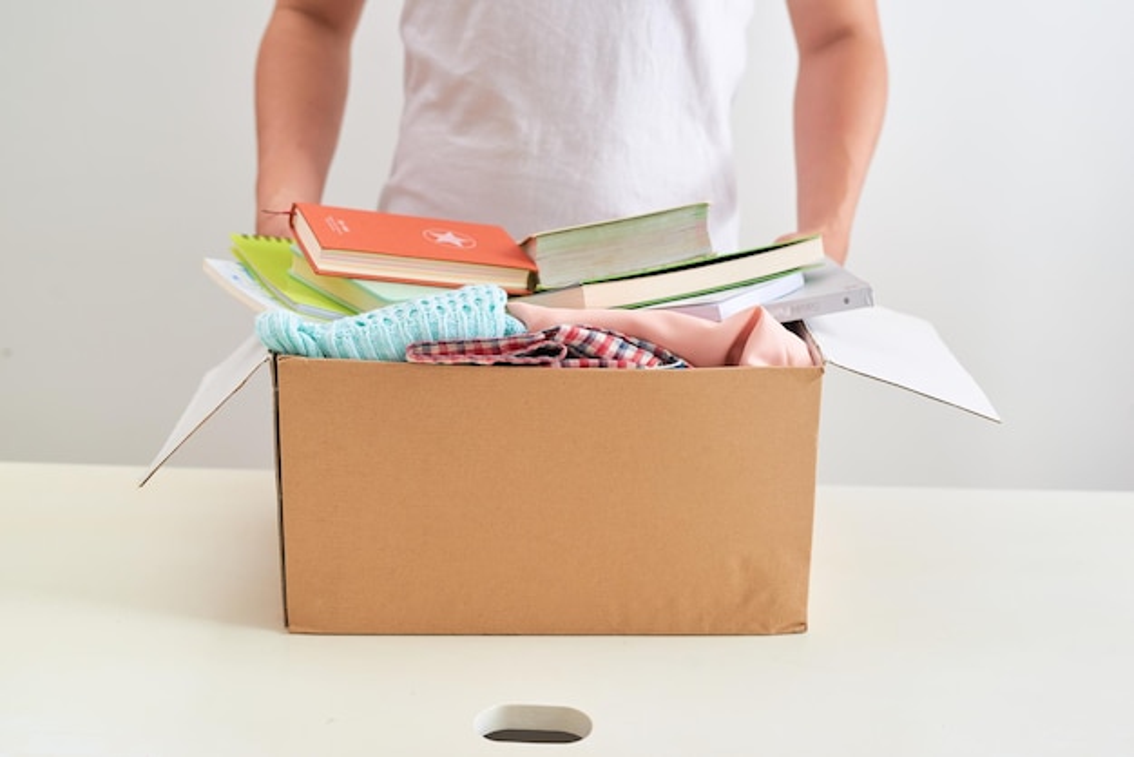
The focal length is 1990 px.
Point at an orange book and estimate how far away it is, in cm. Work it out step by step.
Position in the image: (410, 249)
Opposite edges: (292, 229), (535, 267)
Span in pixels = √((535 − 292)² + (267 − 229)²) = 246 px
Actual span ≈ 18.9 cm
Distance = focal length × actual span ÷ span in pixels = 1990 × 18.9 ÷ 246 = 152.9 cm
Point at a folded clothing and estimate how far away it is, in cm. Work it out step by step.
Position in the image: (689, 332)
Opposite edges: (508, 306), (808, 350)
Span in pixels = √((808 − 508)² + (350 − 306)²) = 303 px
Actual span ≈ 21.9 cm
Distance = focal length × actual span ÷ span in pixels = 1990 × 21.9 ÷ 303 = 143.8 cm
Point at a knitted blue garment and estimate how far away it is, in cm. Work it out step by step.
Position in the image: (394, 325)
Opposite edges: (259, 339), (520, 321)
Span in pixels = √((520 − 259)² + (339 − 321)²) = 262 px
Actual span ≈ 18.3 cm
Distance = focal length × actual span ÷ span in pixels = 1990 × 18.3 ÷ 262 = 139.0 cm
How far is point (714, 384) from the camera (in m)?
1.416
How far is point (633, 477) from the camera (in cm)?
143.2
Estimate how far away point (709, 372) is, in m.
1.411
